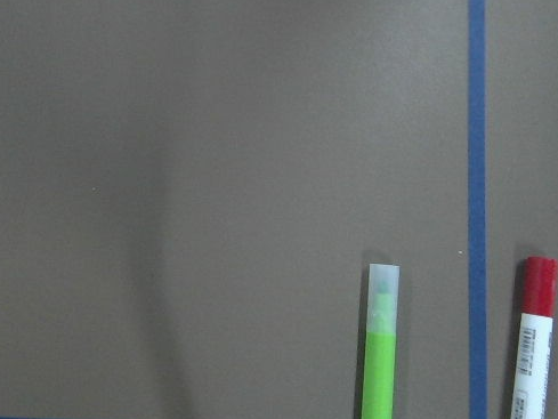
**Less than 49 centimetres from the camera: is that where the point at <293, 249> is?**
Yes

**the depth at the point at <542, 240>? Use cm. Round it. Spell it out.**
Thirty-one centimetres

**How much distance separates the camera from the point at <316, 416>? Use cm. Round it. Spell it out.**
Twenty-eight centimetres

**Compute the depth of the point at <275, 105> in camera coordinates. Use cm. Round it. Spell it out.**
Twenty-nine centimetres

